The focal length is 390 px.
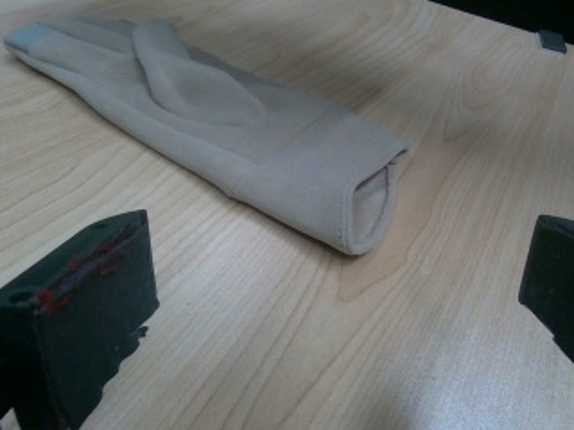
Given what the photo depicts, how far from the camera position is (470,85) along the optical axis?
0.269m

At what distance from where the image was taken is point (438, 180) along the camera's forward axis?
0.628 ft

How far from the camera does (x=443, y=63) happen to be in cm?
28.9

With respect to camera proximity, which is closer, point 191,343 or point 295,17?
point 191,343

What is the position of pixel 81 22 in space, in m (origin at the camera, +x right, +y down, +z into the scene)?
(-0.127, -0.119, 0.242)

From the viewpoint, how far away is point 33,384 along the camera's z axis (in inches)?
2.32

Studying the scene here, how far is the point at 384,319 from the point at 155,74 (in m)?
0.163

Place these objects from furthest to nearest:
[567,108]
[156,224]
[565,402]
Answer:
[567,108] > [156,224] > [565,402]

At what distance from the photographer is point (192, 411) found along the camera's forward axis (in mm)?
109

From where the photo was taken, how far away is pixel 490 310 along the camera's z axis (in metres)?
0.140

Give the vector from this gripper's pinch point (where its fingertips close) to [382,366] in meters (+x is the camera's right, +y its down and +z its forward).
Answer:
(0.016, 0.042, 0.010)

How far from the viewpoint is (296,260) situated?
14.9 centimetres

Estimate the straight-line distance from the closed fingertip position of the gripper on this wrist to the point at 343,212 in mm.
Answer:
40

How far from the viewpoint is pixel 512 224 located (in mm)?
173

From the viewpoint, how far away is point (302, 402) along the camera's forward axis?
0.370 feet

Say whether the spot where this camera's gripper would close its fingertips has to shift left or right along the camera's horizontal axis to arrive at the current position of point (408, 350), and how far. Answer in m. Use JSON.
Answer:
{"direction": "right", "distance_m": 0.026}

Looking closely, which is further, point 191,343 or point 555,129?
point 555,129

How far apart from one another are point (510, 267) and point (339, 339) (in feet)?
0.266

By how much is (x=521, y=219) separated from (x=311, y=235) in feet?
0.335

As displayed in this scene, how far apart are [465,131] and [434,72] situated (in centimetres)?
7.6

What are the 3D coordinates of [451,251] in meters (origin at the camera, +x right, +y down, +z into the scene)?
(0.068, 0.015, 0.158)

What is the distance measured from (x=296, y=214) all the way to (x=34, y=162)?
0.119 m

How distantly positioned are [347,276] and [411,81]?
6.96 inches

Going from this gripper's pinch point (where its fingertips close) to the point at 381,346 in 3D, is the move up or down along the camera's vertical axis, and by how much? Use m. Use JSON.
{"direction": "down", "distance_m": 0.037}

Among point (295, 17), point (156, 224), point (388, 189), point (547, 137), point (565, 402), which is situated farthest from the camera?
point (295, 17)

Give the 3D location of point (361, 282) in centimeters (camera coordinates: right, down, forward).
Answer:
(2.8, 2.5, 14.4)

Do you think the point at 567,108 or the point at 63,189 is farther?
the point at 567,108
